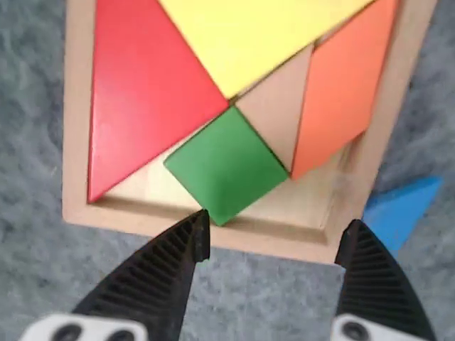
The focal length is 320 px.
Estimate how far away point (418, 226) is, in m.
0.150
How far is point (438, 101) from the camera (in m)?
0.132
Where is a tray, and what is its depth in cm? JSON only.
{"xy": [107, 214], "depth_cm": 14.0}
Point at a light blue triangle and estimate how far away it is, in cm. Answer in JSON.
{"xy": [398, 209], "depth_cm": 13.9}
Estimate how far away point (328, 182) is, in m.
0.141
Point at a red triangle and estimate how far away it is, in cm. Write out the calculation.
Location: (143, 106)
Edge pixels: (91, 99), (227, 105)
Apparent size = √((227 - 91)² + (105 - 99)²) = 136 px
Real size ≈ 5.3 cm
Depth = focal length · real size / apparent size = 320 · 5.3 / 136 = 12.5 cm
